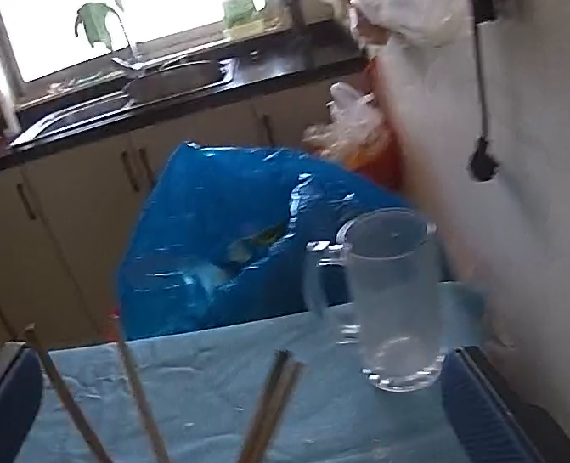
Q1. Which would the camera see as farther away: point column 279, row 160 or point column 292, row 445? Return JSON.
A1. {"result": "point column 279, row 160"}

Q2. Which would the camera see as farther away: point column 132, row 210 or point column 200, row 197? Return JSON.
A2. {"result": "point column 132, row 210"}

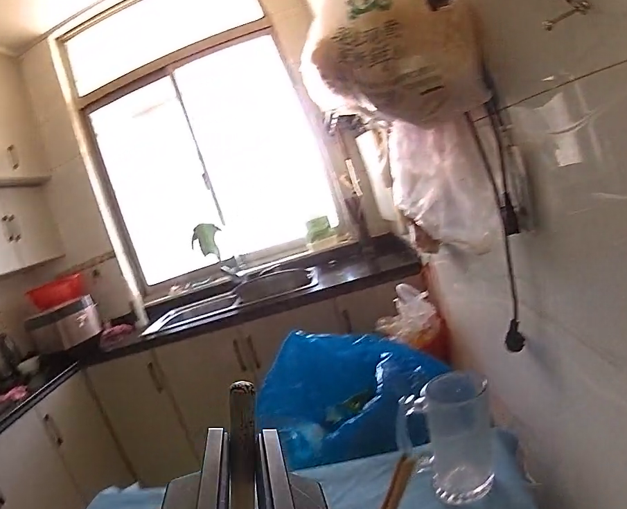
Q3. Which would the camera see as farther away: point column 104, row 255 or point column 210, row 484? Return JSON.
A3. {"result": "point column 104, row 255"}

Q4. Which would the camera see as farther away: point column 532, row 197 or point column 37, row 483? Return JSON.
A4. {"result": "point column 37, row 483"}

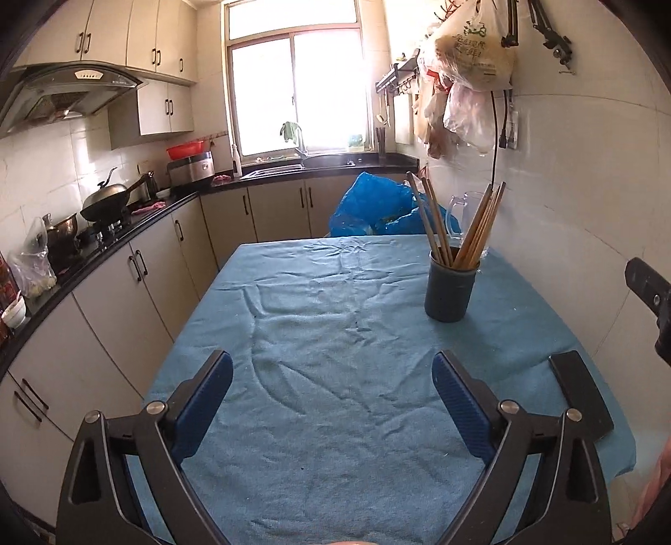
Q5. Which would the camera see as farther away: point column 187, row 228 or point column 399, row 376? Return JSON.
A5. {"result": "point column 187, row 228"}

Q6. Which would the camera see as farther away: point column 164, row 245 or point column 211, row 250? Return JSON.
A6. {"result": "point column 211, row 250"}

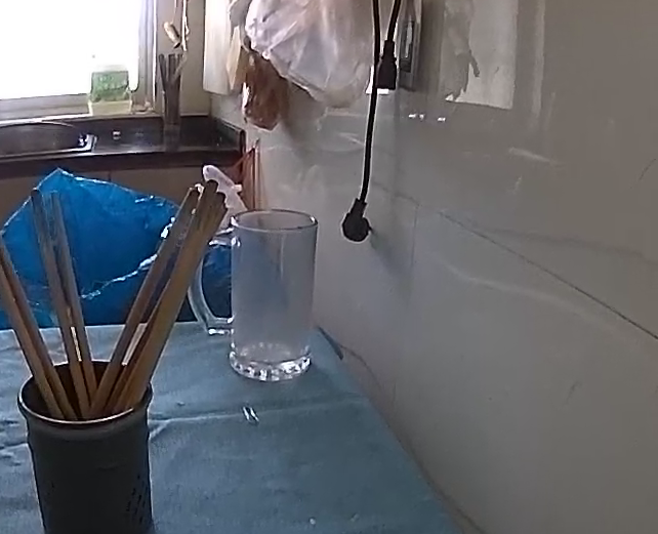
Q7. Which would the camera see as farther away: point column 107, row 342 or point column 534, row 206? Return JSON.
A7. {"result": "point column 107, row 342"}

Q8. Which would the camera see as farther away: point column 649, row 509 or point column 75, row 9? Return JSON.
A8. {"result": "point column 75, row 9"}

